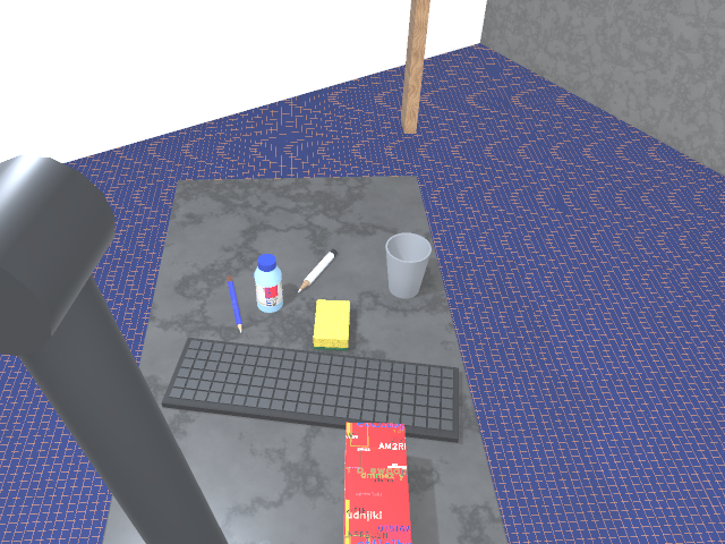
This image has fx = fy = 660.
(1) How far away from the viewer does the keyboard at pixel (315, 388) sit?
A. 989 mm
B. 577 mm
C. 337 mm
Solution: A.
(2) How far away from the viewer does the spot at pixel (559, 360) sit?
A. 2132 mm
B. 1395 mm
C. 3257 mm
D. 913 mm
Solution: A.
(3) How far away from the viewer does the spot at pixel (548, 476) sit?
A. 3098 mm
B. 1826 mm
Solution: B.
